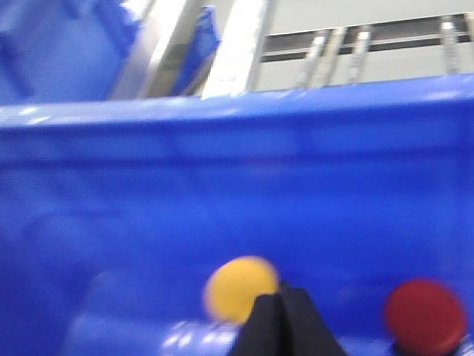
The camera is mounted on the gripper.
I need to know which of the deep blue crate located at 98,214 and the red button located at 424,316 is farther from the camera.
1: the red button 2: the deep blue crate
2
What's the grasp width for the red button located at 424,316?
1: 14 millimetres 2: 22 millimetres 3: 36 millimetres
3
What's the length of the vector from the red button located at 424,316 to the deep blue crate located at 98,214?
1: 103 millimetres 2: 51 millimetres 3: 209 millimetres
3
